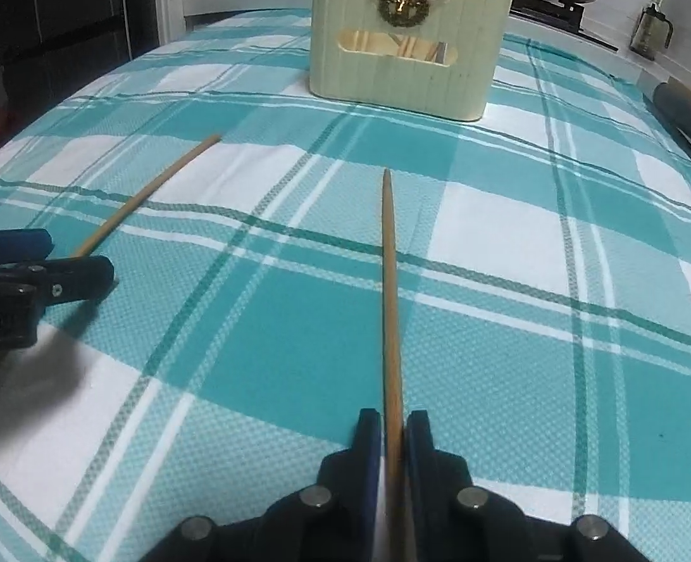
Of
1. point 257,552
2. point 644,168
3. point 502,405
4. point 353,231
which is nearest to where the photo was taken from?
point 257,552

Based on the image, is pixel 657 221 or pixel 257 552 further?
pixel 657 221

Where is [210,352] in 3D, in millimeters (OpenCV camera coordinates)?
(-54, 27, 146)

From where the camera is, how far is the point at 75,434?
0.117m

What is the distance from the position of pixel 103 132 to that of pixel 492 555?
401 mm

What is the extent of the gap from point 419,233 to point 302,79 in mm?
257

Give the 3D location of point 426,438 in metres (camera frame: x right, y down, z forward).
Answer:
(0.022, 0.044, 0.101)

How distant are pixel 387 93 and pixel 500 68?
263mm

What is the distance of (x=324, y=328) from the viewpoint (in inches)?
6.12

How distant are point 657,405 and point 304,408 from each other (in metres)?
0.156

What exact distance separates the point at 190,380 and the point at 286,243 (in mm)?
82

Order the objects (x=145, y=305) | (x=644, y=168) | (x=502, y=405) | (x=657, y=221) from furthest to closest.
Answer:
(x=644, y=168), (x=657, y=221), (x=145, y=305), (x=502, y=405)

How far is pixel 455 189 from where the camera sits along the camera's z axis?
0.228m

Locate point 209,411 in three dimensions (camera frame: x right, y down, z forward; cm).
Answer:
(-5.0, 4.6, 13.0)

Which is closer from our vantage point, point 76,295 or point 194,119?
point 76,295

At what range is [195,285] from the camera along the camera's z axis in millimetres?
169

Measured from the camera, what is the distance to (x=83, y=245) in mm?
188

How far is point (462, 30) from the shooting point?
0.244 meters

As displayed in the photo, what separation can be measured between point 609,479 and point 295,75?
1.372ft

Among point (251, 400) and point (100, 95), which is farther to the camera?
point (100, 95)

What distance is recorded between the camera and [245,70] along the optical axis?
0.384 metres

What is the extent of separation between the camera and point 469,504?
0.070 m

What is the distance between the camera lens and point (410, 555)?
0.317 feet
